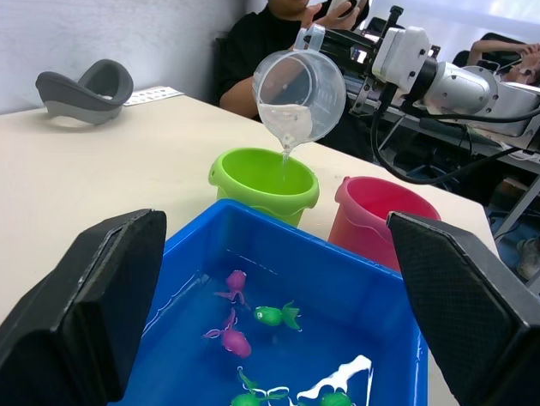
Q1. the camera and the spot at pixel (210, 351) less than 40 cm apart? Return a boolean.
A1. True

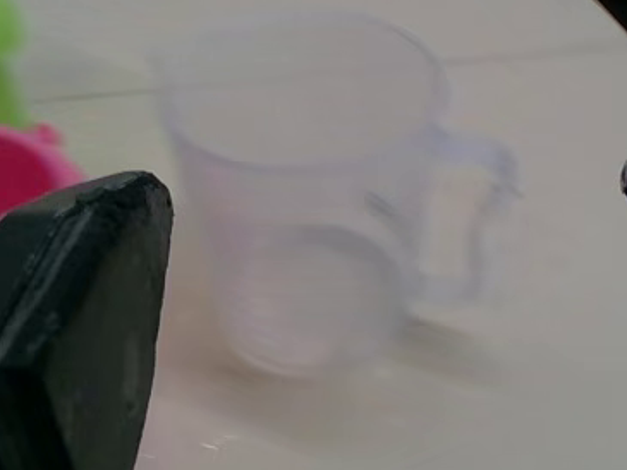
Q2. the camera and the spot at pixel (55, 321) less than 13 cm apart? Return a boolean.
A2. True

